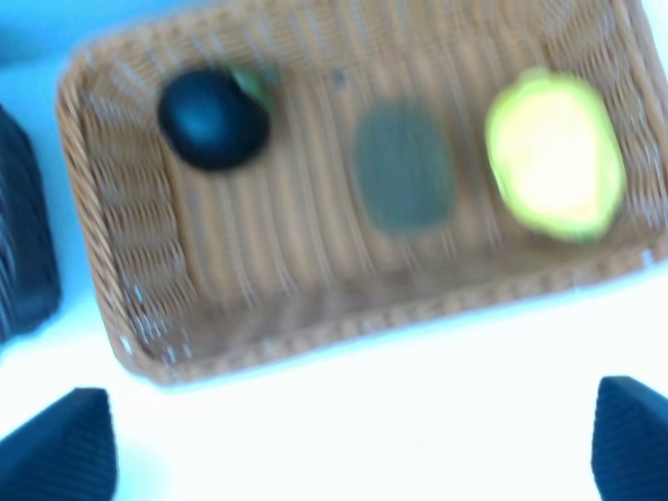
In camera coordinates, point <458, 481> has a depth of 37.3 cm.
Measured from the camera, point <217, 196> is 39.6 cm away.
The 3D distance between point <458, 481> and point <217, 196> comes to 22.6 cm.
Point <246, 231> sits 39.4 cm from the camera.
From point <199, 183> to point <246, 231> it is 4.3 cm.
